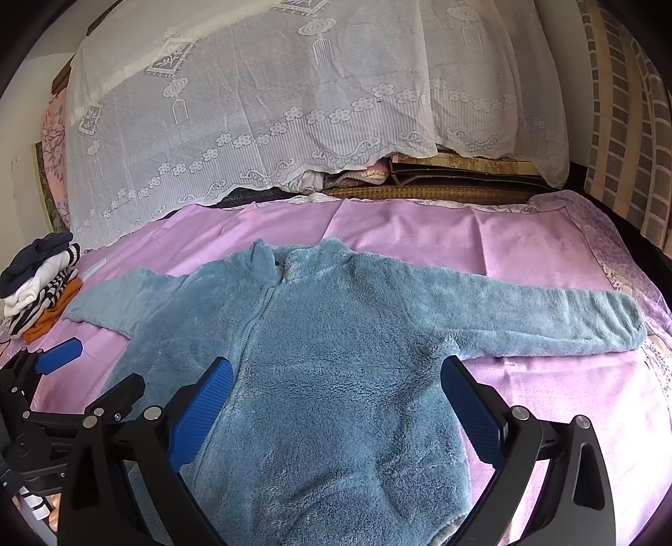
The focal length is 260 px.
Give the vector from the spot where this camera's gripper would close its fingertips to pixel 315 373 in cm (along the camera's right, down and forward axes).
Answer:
(-1.9, 3.2, 6.6)

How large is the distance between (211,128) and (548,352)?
33.30 inches

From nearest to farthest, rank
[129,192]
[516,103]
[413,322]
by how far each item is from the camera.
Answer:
1. [413,322]
2. [516,103]
3. [129,192]

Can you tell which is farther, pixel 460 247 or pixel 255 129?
pixel 255 129

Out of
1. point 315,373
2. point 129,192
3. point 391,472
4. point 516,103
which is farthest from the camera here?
point 129,192

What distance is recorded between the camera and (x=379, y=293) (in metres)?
0.274

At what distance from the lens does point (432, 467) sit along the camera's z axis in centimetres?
12.0

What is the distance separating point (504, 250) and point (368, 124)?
411 mm

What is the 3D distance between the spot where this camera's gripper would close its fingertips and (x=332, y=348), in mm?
88

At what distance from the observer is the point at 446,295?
0.864 feet

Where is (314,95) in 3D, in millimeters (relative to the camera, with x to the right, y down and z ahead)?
(-55, -458, 500)

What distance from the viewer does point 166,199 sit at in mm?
660

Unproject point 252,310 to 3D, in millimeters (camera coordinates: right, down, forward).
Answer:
(-93, 26, 272)

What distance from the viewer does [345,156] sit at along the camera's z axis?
0.568 metres

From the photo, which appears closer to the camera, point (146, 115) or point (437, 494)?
point (437, 494)

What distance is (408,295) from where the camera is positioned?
0.861 feet

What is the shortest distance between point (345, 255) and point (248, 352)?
187 mm

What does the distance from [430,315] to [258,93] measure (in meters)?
0.668

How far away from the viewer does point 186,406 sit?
0.071 metres

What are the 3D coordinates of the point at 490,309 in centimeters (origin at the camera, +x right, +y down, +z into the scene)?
(16.1, 2.5, 23.9)

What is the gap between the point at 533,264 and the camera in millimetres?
295

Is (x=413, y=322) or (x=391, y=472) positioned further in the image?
(x=413, y=322)

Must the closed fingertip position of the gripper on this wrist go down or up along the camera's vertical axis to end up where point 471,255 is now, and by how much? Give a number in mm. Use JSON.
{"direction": "up", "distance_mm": 80}

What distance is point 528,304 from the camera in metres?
0.236

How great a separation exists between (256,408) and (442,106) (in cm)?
65.3

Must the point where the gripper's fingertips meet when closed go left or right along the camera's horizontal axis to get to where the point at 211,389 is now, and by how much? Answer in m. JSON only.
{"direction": "left", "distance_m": 0.052}

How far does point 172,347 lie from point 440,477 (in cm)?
26.4
